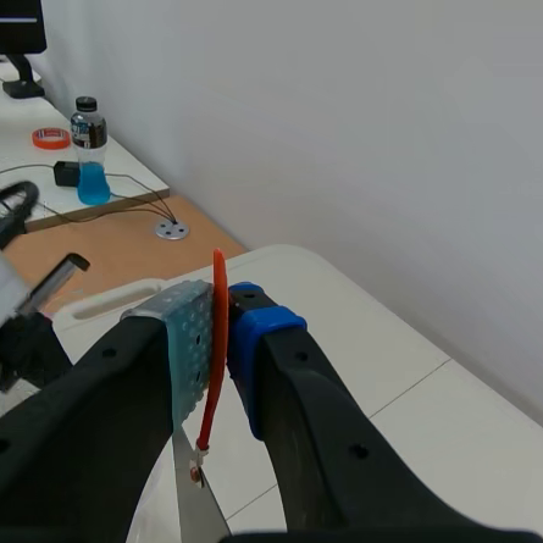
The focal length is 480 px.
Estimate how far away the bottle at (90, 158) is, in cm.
101.4
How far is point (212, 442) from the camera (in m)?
0.425
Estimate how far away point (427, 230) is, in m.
0.678
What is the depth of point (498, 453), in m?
0.455
